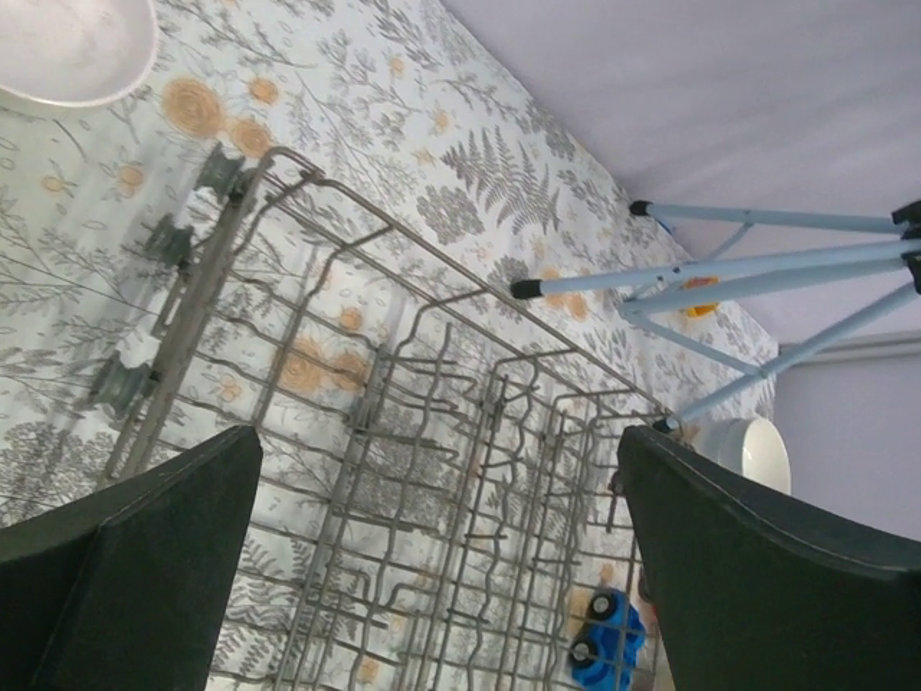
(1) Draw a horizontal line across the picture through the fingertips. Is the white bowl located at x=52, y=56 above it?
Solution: Yes.
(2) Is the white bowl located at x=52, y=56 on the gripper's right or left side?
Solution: left
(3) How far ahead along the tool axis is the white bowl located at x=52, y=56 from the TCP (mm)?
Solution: 265 mm forward.
